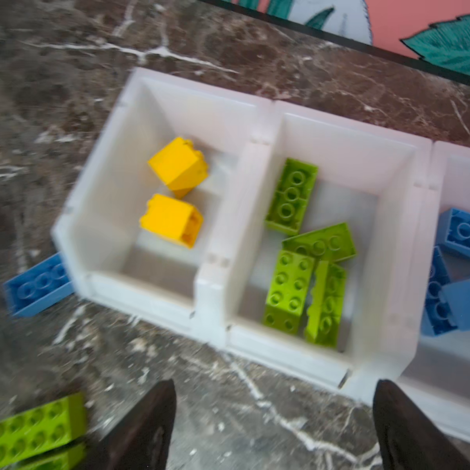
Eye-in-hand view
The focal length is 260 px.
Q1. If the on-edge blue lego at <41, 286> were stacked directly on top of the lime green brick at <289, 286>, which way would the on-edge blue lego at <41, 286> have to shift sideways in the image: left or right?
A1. right

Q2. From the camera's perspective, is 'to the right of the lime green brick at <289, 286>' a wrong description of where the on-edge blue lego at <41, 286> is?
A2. yes

